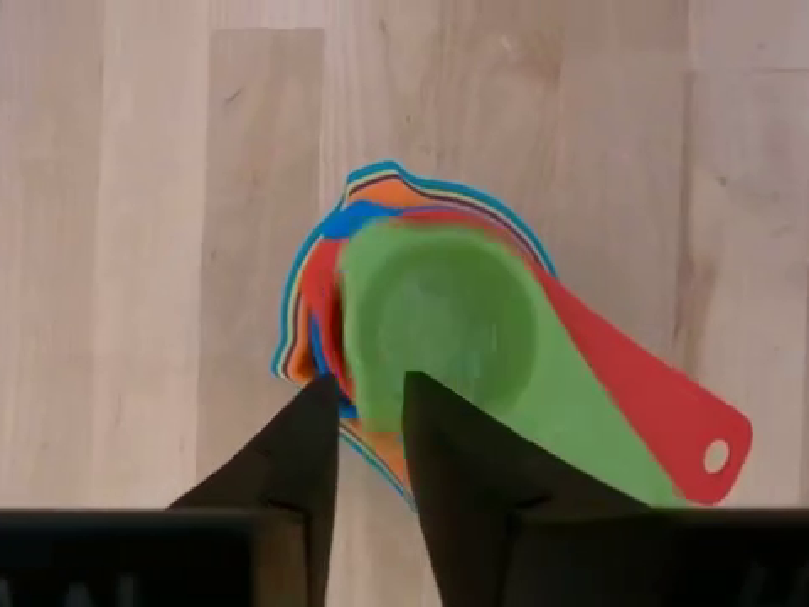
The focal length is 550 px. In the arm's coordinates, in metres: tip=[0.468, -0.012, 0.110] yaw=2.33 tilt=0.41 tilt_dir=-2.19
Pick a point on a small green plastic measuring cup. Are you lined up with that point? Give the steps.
Small green plastic measuring cup: at (450, 317)
Going straight down, the gripper lands at: (375, 389)
Offset right in the picture ~ 0.019 m
Offset up in the picture ~ 0.017 m
Picture right, in the arm's axes = (cos(yaw), sin(yaw)) = (cos(2.33), sin(2.33)) = (-0.688, 0.725)
Picture up, in the arm's axes = (-sin(yaw), cos(yaw)) = (-0.725, -0.688)
Move = offset right * picture right + offset up * picture up = 0.019 * (-0.688, 0.725) + 0.017 * (-0.725, -0.688) = (-0.025, 0.002) m
New position = tip + move = (0.468, -0.012) + (-0.025, 0.002) = (0.443, -0.010) m
Distance to move = sqrt((-0.025)**2 + 0.002**2) = 0.025 m
Lined up (within 0.02 m)? 0.025 >= 0.02, so no
